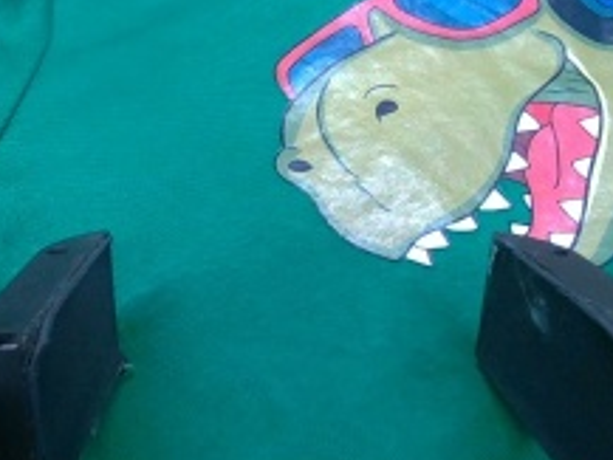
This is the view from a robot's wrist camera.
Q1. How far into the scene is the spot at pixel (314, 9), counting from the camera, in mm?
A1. 145 millimetres

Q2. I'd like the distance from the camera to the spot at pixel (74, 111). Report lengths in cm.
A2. 11 centimetres

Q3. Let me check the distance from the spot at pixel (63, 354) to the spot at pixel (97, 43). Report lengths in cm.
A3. 8 centimetres

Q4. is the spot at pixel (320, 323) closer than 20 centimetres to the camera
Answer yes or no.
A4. Yes

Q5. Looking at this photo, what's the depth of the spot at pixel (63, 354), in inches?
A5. 3 inches

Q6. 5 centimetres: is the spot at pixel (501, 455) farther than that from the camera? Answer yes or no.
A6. Yes

